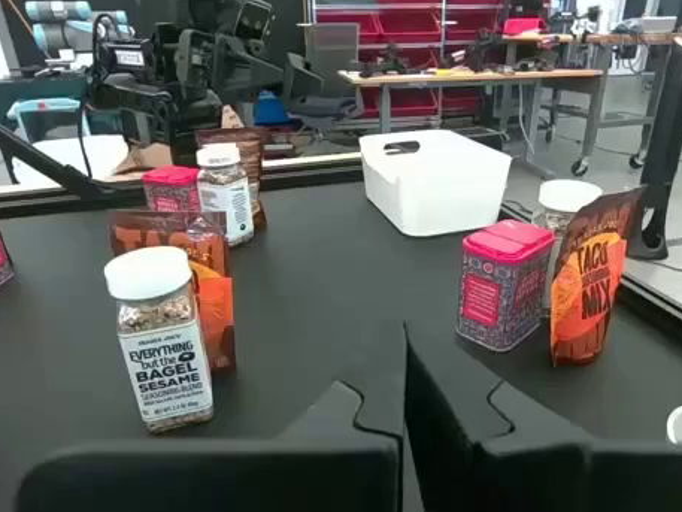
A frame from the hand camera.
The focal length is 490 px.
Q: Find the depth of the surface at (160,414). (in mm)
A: 295 mm
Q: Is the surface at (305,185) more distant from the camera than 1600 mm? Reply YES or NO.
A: NO
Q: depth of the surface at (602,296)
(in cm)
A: 33.5 cm
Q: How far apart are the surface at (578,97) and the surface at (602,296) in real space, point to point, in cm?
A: 478.6 cm
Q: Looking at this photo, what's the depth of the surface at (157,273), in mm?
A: 270 mm
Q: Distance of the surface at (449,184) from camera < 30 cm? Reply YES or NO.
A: NO
